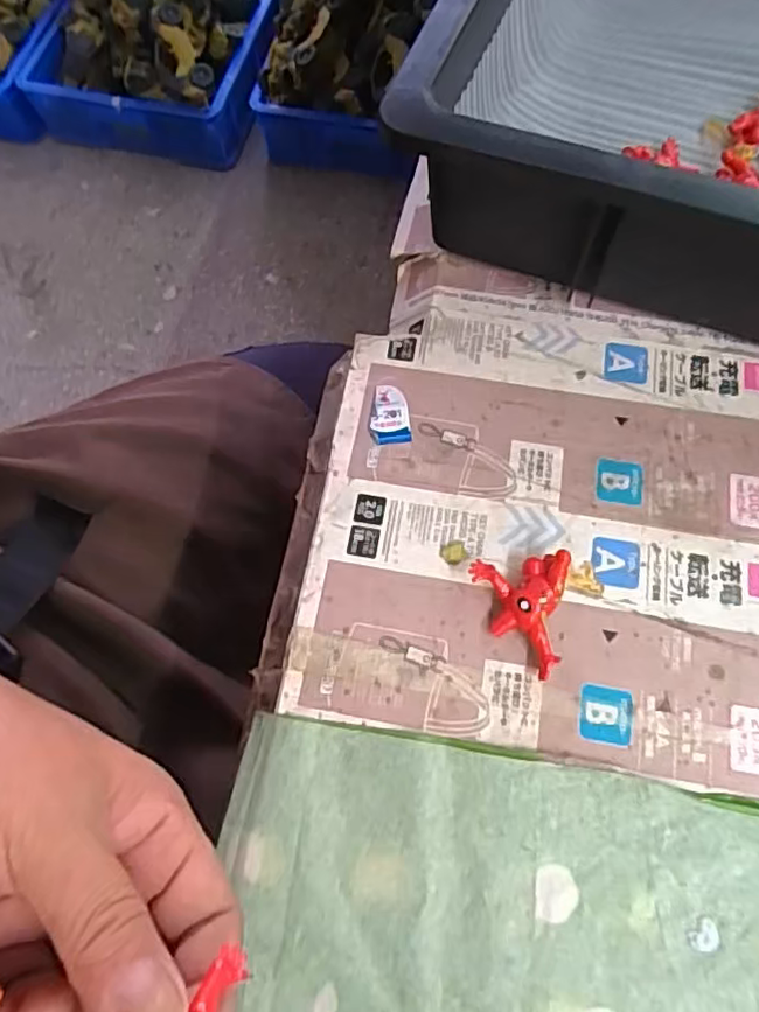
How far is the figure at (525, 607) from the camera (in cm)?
27.8
